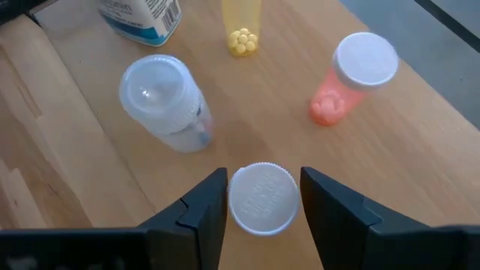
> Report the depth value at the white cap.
about 101 millimetres
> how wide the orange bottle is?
about 26 millimetres
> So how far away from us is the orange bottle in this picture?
about 88 millimetres
